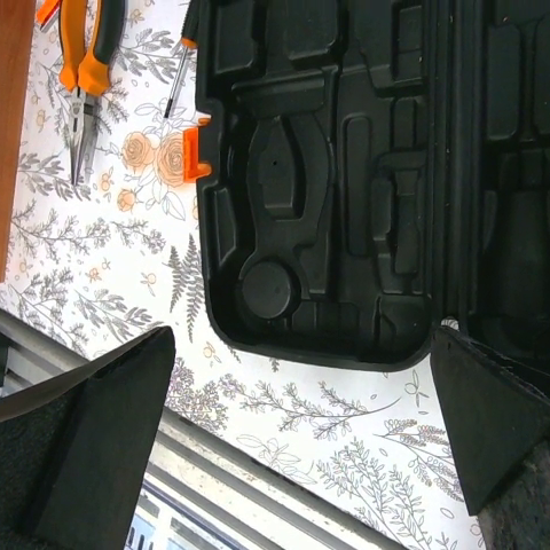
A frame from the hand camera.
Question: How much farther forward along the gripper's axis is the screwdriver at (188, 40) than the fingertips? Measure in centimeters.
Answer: About 23.8 cm.

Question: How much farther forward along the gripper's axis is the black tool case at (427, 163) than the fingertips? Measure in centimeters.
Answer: About 10.2 cm.

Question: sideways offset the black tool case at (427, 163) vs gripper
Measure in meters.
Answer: 0.061 m to the right.

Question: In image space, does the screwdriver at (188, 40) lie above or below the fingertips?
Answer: Above.

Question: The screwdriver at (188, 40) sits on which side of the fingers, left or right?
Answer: Left.

